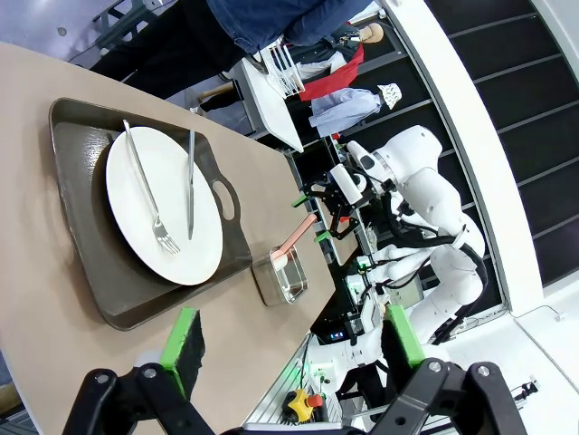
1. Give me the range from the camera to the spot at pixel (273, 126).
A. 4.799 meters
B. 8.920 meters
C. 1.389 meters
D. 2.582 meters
C
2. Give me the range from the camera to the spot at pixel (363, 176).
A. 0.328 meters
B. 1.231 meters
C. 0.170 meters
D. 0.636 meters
D
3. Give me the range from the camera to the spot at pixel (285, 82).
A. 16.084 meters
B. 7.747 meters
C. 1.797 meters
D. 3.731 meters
C
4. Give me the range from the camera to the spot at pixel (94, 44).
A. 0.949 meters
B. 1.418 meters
B
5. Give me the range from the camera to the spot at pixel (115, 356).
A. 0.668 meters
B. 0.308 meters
B
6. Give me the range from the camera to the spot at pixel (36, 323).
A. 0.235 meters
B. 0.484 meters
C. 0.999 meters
A
